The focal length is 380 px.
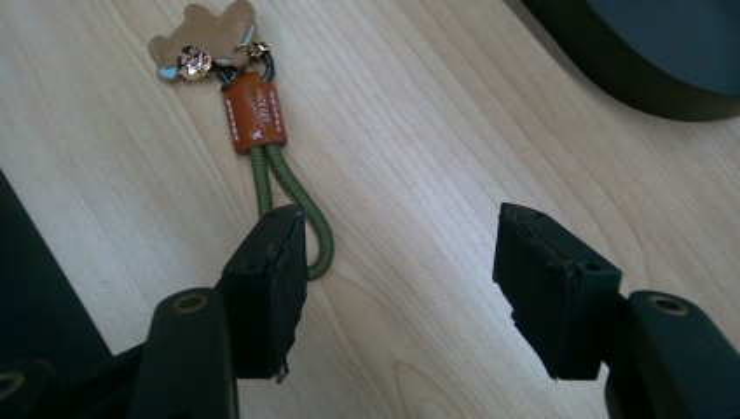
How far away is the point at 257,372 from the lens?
0.072 meters

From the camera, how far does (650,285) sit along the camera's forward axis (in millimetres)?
181

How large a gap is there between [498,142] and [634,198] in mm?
72

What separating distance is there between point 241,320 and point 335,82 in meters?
0.149

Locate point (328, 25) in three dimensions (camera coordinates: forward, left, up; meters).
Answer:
(0.197, 0.021, 0.096)

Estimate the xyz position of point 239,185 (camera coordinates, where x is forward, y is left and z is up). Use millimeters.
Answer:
(185, 63, 11)

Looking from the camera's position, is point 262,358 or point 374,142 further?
point 374,142

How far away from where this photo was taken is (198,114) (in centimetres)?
18.9

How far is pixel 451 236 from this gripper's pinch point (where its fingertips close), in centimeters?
7.7

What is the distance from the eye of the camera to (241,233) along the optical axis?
7.15 inches

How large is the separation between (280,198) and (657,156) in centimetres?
18.9

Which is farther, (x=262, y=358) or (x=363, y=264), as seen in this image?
(x=363, y=264)

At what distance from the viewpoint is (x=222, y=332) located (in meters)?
0.060

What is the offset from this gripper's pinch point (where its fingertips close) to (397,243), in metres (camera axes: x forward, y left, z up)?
(0.070, -0.004, -0.010)

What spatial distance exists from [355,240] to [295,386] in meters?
0.072

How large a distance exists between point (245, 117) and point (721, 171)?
235mm

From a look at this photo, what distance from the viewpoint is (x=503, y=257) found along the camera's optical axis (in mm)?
93

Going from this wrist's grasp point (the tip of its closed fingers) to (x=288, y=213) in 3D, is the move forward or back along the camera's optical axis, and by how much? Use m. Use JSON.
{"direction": "back", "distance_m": 0.018}

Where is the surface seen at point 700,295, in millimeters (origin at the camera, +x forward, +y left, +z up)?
(180, -158, -42)

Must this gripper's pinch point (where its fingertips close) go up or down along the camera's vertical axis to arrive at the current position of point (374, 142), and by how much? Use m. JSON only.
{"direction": "up", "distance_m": 0.040}

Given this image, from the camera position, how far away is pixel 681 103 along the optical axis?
7.05 inches

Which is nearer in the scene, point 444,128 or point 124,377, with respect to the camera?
point 124,377

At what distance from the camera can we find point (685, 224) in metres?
0.184

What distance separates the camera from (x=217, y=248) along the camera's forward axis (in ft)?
0.593
